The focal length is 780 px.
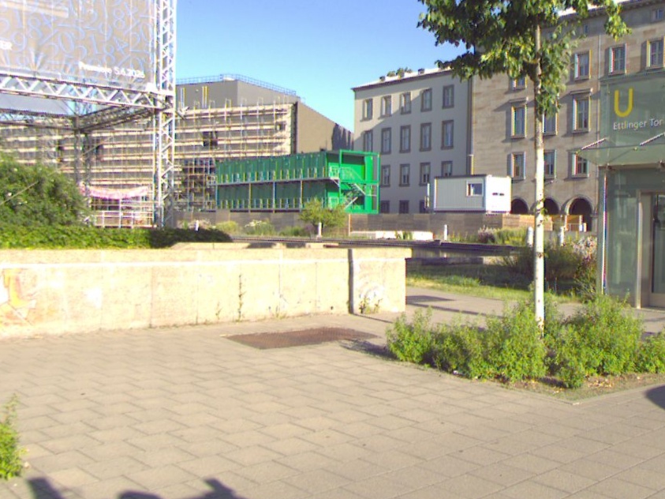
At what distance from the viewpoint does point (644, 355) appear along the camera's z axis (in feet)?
25.7

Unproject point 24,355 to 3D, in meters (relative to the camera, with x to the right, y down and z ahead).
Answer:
(-2.86, 0.95, 7.61)

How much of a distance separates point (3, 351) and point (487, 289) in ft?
33.5

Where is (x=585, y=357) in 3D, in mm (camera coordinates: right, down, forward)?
(2345, 961, 7077)

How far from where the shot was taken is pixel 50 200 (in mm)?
15727

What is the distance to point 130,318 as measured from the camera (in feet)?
31.3

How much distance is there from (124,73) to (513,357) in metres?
11.6

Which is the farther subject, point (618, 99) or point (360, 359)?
point (618, 99)

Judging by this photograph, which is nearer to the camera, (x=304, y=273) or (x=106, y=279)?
(x=106, y=279)

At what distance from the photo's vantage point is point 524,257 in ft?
62.8

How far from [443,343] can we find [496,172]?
5608 cm

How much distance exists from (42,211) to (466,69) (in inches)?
408

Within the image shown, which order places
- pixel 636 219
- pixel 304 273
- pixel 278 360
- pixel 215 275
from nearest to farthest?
pixel 278 360 → pixel 215 275 → pixel 304 273 → pixel 636 219

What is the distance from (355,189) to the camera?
78857 millimetres

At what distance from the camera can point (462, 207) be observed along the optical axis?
6379 cm

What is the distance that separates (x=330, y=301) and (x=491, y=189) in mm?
52405

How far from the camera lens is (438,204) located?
66100mm

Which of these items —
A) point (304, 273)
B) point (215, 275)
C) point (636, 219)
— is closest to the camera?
point (215, 275)

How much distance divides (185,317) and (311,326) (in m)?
1.57

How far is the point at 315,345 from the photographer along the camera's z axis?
8.64m

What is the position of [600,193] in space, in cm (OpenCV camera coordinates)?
(520, -105, 1475)

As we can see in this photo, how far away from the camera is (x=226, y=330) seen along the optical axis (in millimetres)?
9454

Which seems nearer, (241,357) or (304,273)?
(241,357)
